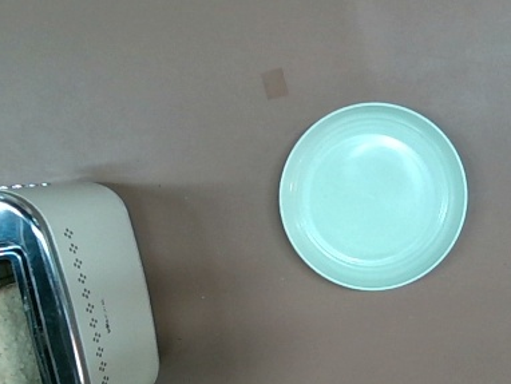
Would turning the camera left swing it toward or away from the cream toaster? Toward
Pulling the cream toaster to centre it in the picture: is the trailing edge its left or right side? Left
